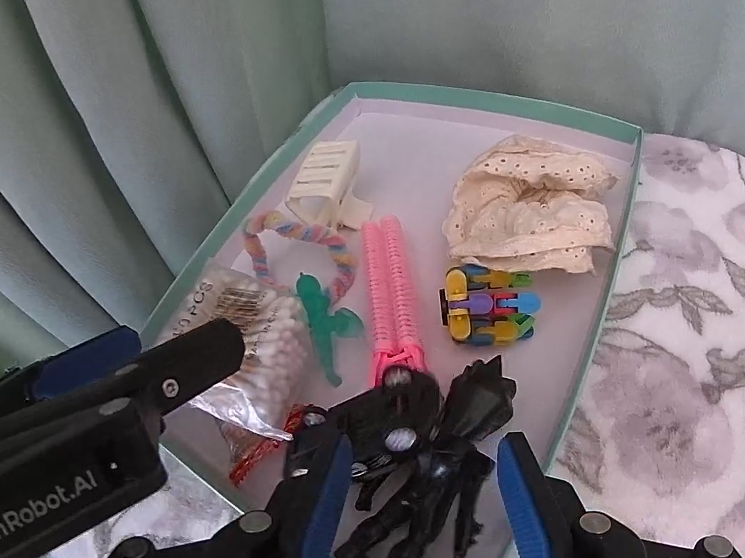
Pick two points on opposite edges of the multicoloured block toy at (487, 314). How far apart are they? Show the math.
Actual span ≈ 3.4 cm
Edges: (483, 345), (494, 270)
Apparent span = √((494 - 483)² + (345 - 270)²) = 76 px
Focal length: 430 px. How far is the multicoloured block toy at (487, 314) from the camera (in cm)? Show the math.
Depth = focal length × actual span / apparent span = 430 × 3.4 / 76 = 19.2 cm
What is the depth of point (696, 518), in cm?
15.0
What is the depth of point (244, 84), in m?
0.254
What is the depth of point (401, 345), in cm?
19.1
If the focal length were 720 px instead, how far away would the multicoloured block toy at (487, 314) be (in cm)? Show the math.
Depth = focal length × actual span / apparent span = 720 × 3.4 / 76 = 32.2 cm
